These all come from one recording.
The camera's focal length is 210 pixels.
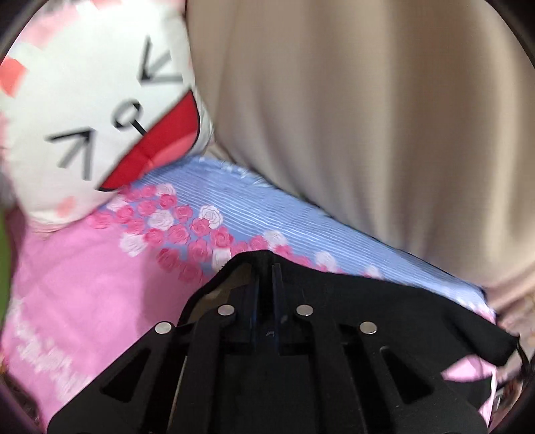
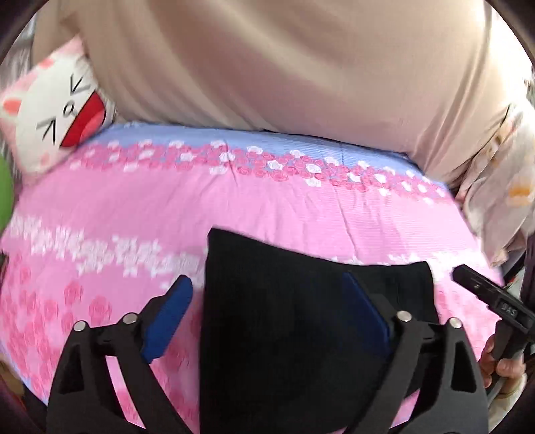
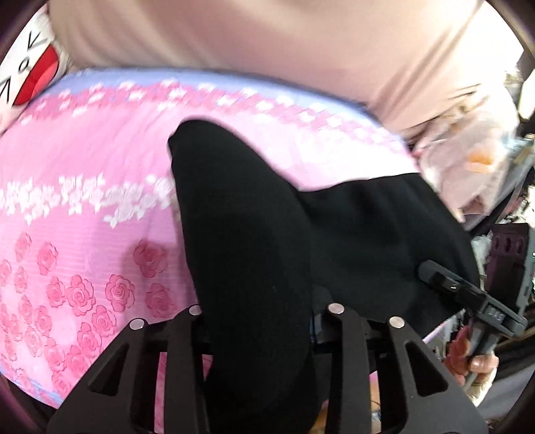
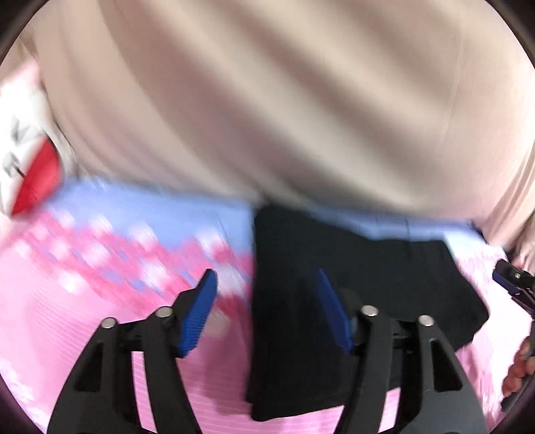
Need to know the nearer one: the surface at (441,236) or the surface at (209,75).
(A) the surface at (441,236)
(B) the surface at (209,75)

(B)

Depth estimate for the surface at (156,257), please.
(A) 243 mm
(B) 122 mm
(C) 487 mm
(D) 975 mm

(A)

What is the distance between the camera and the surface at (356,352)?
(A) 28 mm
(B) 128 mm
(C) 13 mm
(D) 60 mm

(D)

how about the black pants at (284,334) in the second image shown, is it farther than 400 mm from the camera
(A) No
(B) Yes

(A)

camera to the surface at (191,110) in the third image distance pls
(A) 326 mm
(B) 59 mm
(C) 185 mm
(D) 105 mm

(A)

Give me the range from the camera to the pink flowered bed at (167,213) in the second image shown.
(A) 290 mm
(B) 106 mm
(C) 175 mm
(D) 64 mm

(A)

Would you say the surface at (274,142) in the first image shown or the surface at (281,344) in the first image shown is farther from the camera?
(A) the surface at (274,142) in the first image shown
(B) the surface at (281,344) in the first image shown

(A)

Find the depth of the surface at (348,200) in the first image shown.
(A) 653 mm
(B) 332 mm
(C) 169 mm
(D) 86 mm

(B)

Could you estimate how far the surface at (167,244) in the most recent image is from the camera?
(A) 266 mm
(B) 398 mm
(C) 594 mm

(A)

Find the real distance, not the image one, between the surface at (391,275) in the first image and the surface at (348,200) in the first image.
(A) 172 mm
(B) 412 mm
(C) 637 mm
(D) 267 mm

(A)

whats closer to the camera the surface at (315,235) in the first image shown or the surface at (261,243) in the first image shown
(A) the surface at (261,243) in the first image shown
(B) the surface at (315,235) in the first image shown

(A)

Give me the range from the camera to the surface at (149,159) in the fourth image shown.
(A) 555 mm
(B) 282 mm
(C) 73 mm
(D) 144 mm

(B)

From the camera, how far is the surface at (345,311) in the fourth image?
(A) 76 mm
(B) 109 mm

(A)

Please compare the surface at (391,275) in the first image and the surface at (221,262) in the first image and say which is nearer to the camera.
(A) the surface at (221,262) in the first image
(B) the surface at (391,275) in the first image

(A)

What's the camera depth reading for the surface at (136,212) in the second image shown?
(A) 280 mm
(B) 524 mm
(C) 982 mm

(A)

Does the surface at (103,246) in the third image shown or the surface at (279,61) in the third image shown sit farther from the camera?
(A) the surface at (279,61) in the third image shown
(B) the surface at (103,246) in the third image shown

(A)

